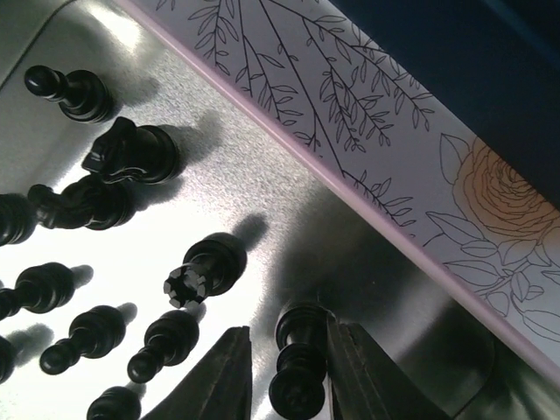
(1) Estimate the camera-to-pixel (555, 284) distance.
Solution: 115 mm
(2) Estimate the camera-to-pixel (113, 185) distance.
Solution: 119 mm
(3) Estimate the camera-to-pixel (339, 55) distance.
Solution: 117 mm
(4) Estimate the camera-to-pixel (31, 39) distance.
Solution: 123 mm
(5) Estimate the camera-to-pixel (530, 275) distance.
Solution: 115 mm
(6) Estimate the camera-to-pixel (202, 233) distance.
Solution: 122 mm
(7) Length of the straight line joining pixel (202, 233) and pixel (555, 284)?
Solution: 113 mm
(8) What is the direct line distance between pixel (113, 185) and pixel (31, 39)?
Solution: 55 mm
